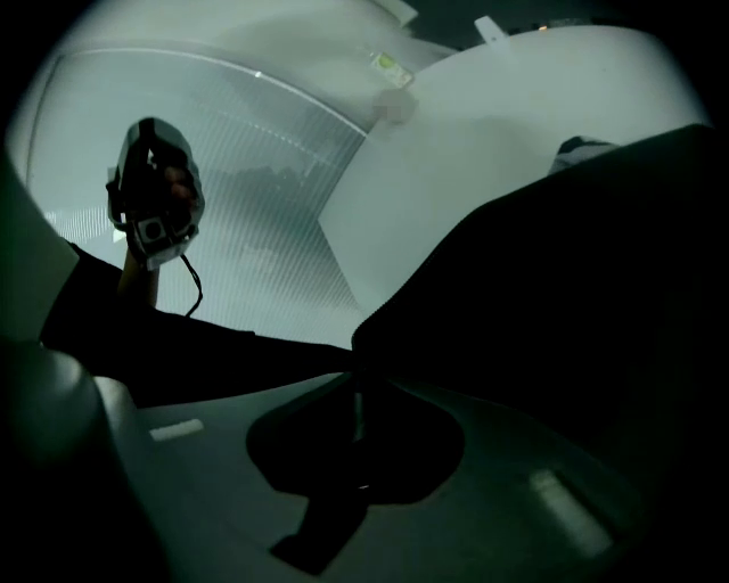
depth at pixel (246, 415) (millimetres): 51
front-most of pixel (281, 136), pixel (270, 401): pixel (270, 401)
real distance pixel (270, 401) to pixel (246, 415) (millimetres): 12
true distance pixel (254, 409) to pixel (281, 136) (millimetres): 742
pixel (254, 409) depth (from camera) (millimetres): 54
